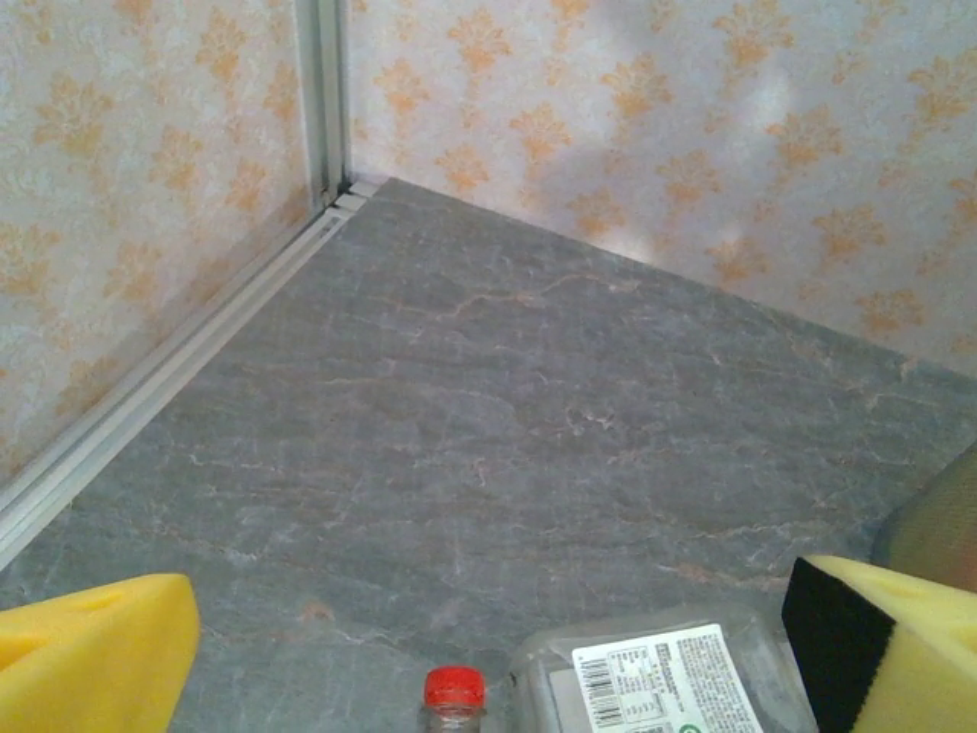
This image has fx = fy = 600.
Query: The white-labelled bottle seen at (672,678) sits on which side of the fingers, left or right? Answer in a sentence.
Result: Compared with the jaws, the white-labelled bottle seen at (672,678) is off to the right.
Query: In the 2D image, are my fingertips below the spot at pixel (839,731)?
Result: No.
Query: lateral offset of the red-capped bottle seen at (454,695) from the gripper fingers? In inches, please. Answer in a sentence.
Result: The lateral offset of the red-capped bottle seen at (454,695) from the gripper fingertips is 0.6 in left.
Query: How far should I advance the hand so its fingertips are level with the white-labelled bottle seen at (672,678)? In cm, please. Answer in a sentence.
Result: Counting only the direction the gripper points, the white-labelled bottle seen at (672,678) is ahead of the jaw tips by 13.3 cm.
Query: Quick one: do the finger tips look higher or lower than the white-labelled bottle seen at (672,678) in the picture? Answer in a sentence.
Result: In the picture, the finger tips appear higher than the white-labelled bottle seen at (672,678).
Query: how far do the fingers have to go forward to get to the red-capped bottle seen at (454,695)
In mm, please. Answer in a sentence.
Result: Looking down the gripper's axis, the fingertips are behind the red-capped bottle seen at (454,695) by 122 mm.
